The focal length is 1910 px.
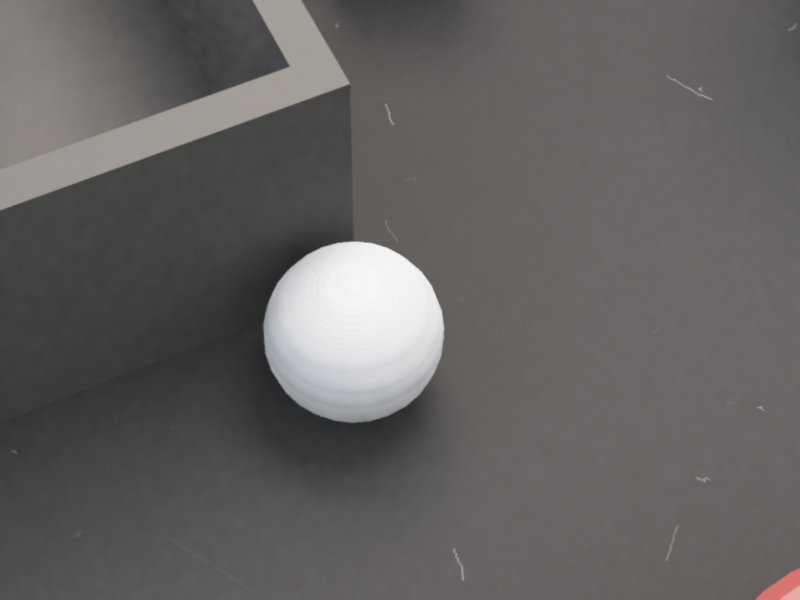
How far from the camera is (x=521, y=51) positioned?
492 millimetres

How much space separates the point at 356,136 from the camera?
477mm

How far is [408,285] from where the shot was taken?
0.410m

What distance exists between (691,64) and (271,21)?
137 mm

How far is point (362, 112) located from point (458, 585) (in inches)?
5.15

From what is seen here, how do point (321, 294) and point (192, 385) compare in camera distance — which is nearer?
point (321, 294)

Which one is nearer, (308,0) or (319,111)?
(319,111)

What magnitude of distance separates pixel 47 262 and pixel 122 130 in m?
0.033

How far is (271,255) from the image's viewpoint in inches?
16.82

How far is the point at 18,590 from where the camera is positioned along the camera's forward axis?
410mm

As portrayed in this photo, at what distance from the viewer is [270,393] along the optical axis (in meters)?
0.437

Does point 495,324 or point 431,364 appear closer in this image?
point 431,364

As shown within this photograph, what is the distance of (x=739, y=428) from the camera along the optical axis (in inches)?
17.04

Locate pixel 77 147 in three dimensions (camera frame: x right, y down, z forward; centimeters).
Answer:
(-6.4, -3.0, 38.0)

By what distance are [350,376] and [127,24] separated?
137 millimetres

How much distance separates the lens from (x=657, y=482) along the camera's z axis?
16.74 inches

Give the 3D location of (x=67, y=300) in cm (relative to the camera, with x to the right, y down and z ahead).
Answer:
(-7.1, 0.0, 40.6)
